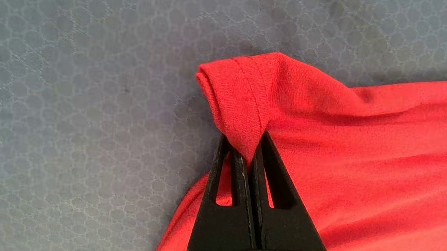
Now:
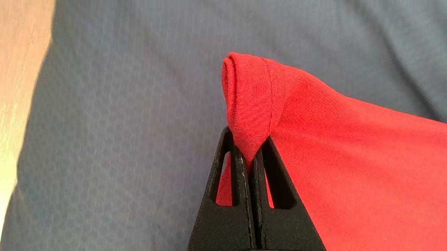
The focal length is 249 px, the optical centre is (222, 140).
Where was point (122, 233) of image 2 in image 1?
[49, 70]
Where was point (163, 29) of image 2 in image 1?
out of view
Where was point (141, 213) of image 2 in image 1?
[75, 33]
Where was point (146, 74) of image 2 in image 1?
out of view
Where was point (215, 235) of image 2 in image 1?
on the gripper
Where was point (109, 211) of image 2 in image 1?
[17, 28]
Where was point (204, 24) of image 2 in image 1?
out of view
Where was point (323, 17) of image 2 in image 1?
out of view
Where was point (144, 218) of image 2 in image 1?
[82, 43]
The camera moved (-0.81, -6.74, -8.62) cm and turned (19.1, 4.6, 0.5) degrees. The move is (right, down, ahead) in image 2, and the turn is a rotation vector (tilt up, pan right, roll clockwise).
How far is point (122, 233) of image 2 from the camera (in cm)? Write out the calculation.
In image 1: (49, 70)
Lens distortion: small
Corrected for the turn = (49, 70) rotated by (-19.1, -4.6, -0.5) degrees = (24, 155)
Parallax in x = 24 - 122 = -98 px
Pixels from centre = 24 - 222 = -198 px
Depth = (focal length × move right - pixels from centre × move ahead) / parallax = (249 × (-0.81) - (-198) × (-8.62)) / (-98) = (-201.69 - 1706.76) / (-98) = -1908.45 / (-98) = 19.5 cm
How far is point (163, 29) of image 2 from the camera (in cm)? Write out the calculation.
In image 1: out of view, so can't triangulate
Depth by eye ≈ 20.3 cm
